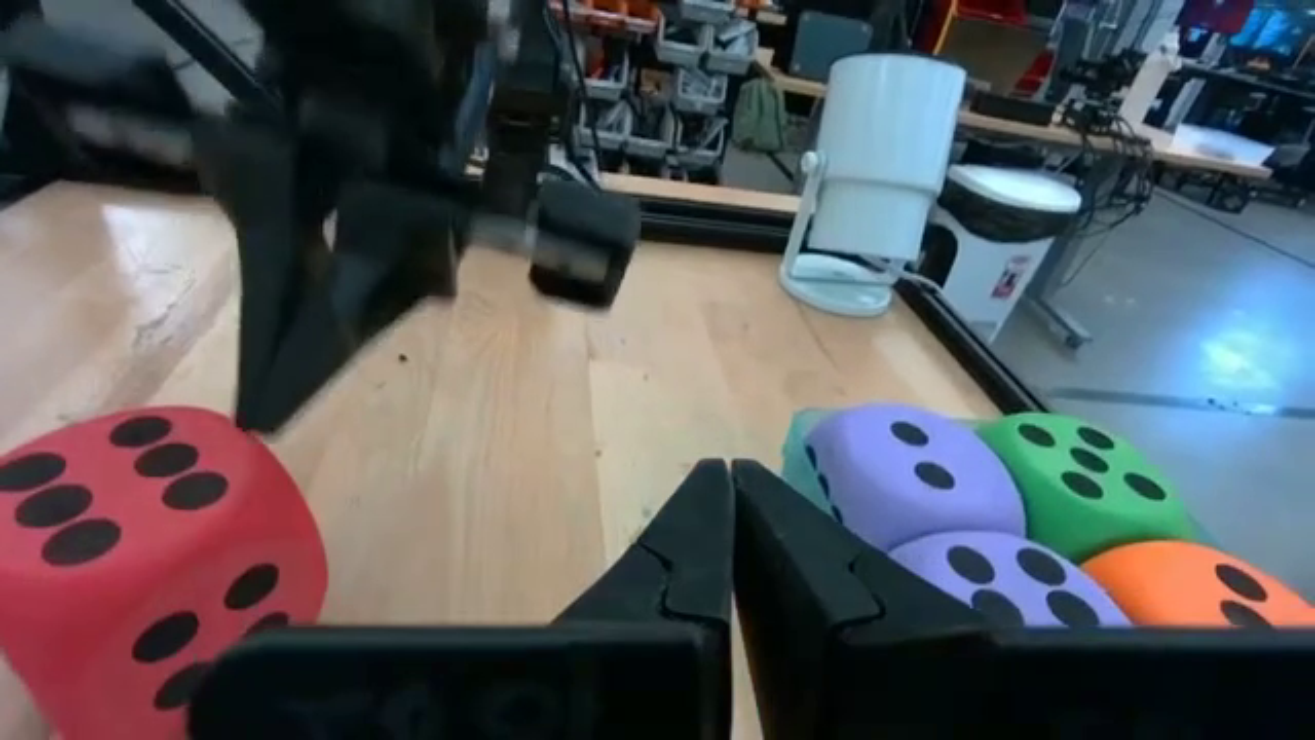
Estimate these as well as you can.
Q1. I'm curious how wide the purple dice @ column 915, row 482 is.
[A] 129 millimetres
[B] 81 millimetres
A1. [B] 81 millimetres

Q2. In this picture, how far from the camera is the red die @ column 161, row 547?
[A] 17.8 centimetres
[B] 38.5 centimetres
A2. [A] 17.8 centimetres

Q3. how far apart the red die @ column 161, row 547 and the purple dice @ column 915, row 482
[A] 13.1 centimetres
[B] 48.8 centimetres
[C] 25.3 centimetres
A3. [C] 25.3 centimetres

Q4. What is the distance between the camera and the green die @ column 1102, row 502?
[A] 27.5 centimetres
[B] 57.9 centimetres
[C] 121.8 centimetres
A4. [A] 27.5 centimetres

